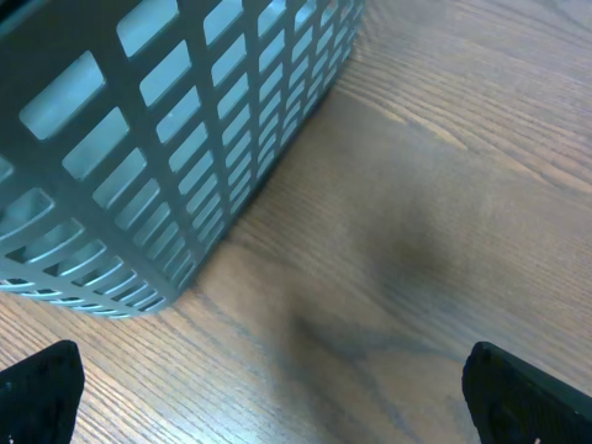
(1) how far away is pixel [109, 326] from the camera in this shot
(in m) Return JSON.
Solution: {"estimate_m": 0.303}
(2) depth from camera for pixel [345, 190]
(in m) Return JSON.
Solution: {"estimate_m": 0.359}
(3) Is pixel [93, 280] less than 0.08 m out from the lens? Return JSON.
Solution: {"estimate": false}
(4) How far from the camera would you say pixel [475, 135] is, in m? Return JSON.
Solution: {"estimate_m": 0.388}
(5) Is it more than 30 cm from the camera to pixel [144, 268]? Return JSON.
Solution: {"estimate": false}
